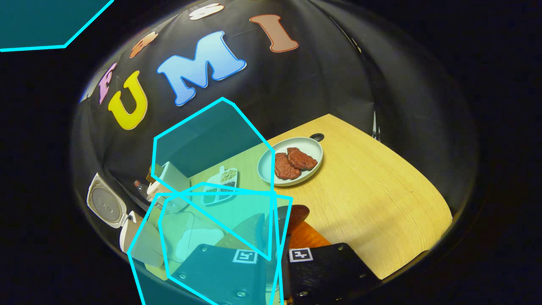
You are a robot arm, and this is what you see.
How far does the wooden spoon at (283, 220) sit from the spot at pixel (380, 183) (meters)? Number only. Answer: 0.266
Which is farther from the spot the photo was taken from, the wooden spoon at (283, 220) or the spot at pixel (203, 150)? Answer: spot at pixel (203, 150)
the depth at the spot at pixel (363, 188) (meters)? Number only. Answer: 0.232
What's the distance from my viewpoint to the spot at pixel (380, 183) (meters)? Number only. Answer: 0.215
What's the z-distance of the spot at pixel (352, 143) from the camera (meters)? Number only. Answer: 0.352
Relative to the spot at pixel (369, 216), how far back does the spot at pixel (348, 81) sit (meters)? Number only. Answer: 0.317
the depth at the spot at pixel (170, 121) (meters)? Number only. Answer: 0.482
